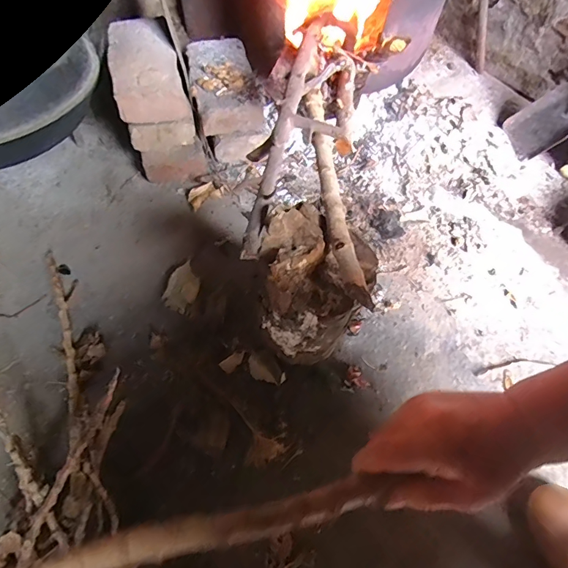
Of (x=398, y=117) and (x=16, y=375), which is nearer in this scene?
(x=16, y=375)

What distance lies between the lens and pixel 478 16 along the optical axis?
3.049 ft

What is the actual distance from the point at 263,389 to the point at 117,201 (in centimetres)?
43.6

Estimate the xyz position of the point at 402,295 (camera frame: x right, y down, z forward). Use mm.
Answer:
(197, 20, 679)

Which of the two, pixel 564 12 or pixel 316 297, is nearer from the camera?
pixel 316 297

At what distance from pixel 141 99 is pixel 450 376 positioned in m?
0.632

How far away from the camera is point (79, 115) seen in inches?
26.26

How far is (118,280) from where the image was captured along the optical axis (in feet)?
2.189

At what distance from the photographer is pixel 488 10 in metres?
0.893

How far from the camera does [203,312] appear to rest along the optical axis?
627mm

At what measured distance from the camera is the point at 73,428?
1.694ft

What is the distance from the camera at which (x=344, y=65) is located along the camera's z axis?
0.576 m

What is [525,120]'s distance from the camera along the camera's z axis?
870mm

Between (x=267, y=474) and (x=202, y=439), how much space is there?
9.7 cm

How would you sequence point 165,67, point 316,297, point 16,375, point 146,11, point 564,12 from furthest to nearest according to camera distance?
point 146,11
point 564,12
point 165,67
point 16,375
point 316,297

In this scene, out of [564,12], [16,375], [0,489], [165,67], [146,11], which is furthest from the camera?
[146,11]

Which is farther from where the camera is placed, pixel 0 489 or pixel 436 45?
pixel 436 45

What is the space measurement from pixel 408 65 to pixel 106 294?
0.620 metres

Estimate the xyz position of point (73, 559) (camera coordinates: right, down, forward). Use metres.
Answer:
(-0.133, 0.174, 0.258)

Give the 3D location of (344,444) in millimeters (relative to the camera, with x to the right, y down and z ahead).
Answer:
(81, 215, 548)

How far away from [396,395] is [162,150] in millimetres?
562

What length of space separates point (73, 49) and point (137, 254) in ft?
1.037

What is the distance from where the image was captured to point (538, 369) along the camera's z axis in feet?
2.053
